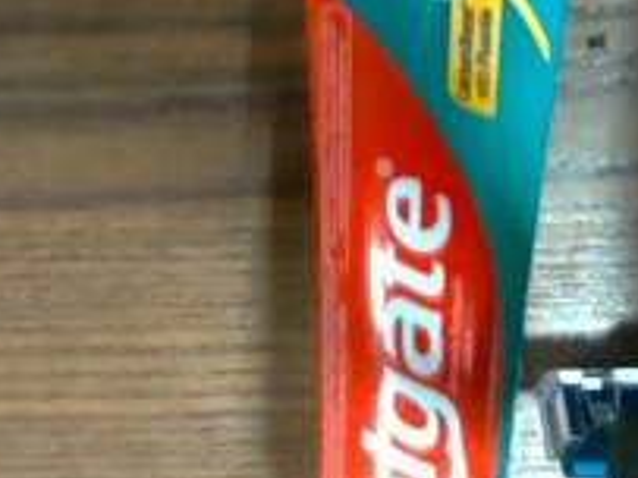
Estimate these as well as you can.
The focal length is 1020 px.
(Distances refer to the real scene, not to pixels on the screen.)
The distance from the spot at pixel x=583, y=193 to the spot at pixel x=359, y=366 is 4 centimeters.
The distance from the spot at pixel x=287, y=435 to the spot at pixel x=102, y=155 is 4 centimeters.
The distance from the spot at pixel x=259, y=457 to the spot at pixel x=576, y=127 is 6 centimeters.
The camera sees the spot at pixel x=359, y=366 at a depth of 10 centimeters.
